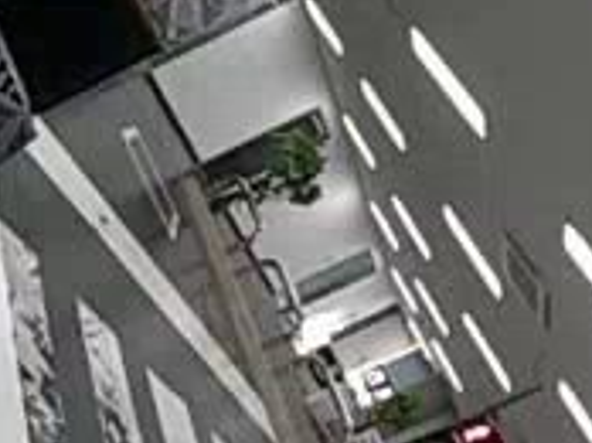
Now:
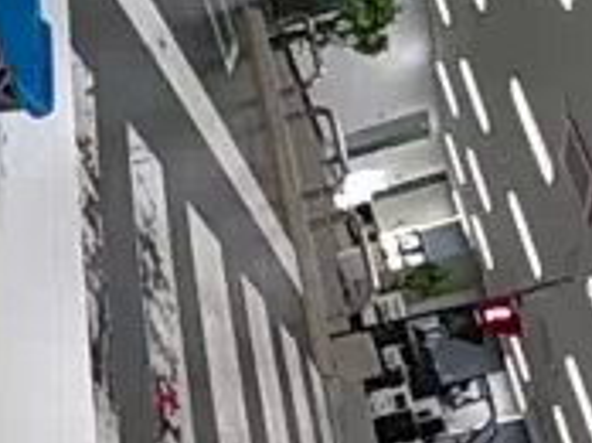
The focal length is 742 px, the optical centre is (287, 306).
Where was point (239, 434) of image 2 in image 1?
out of view
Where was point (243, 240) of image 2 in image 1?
[209, 398]
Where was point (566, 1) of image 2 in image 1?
[480, 131]
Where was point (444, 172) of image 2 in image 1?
[395, 304]
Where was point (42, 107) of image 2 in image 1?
out of view
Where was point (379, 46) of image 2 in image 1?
[312, 195]
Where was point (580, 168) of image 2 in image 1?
[525, 278]
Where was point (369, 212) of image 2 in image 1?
[330, 354]
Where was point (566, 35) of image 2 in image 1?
[486, 161]
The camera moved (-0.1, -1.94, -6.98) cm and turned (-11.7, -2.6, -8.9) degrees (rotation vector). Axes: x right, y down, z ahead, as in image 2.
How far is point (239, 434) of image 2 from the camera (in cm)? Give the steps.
Match in image 1: out of view, so can't triangulate
Depth ≈ 388.4 cm
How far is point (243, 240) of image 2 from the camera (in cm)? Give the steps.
Match in image 1: (209, 398)
Lens distortion: small
Corrected for the turn = (209, 398) rotated by (11.7, 2.6, 8.9) degrees = (242, 236)
Disparity in y = 236 - 240 = -4 px, too small to triangulate
Depth ≈ 528.1 cm
